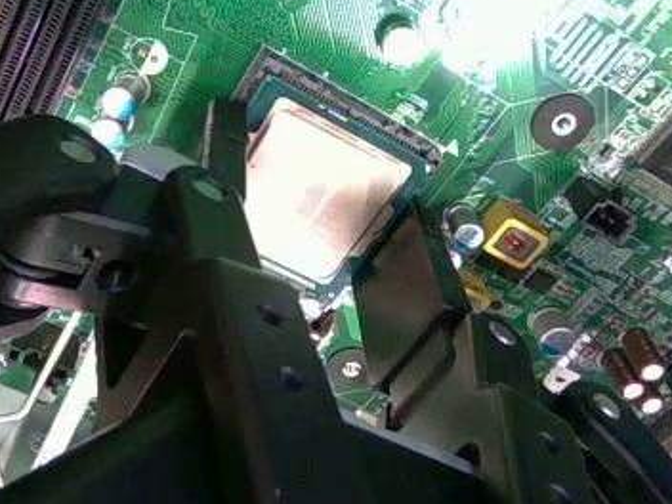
> So how far away from us is the cpu located at <317, 191> in this picture, in millimeters?
It's about 152 millimeters away.
> dist the spot at <268, 92> to the spot at <504, 424>, in millimeters?
Best guess: 75 millimeters.
> depth from camera for the spot at <640, 138>
Use millimeters.
Looks like 157 millimeters.
> Which is farther from the spot the photo was taken from, the spot at <449, 480> or the spot at <268, 92>?
The spot at <268, 92>, by depth.
> Which object lies further away from the lens, the spot at <207, 296> or the spot at <495, 29>?
That's the spot at <495, 29>.
> Along the viewing direction, how far away is the spot at <226, 243>, in millimeters?
That's 102 millimeters.
> camera to the spot at <504, 424> distance pls
Use millimeters.
Estimated at 100 millimeters.
